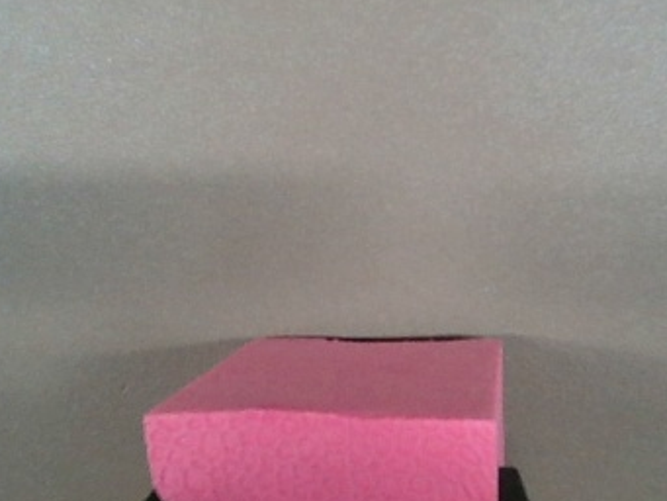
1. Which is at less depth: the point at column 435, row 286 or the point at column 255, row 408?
The point at column 255, row 408.
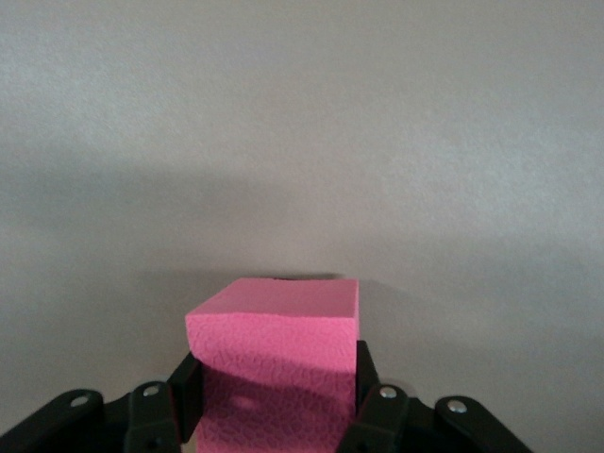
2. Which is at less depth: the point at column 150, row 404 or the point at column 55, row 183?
The point at column 150, row 404.
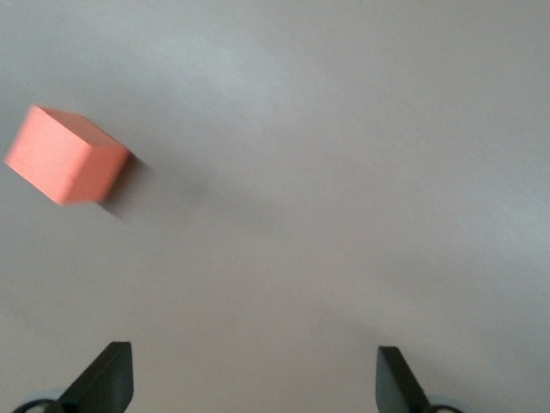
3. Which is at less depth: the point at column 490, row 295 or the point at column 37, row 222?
The point at column 490, row 295.
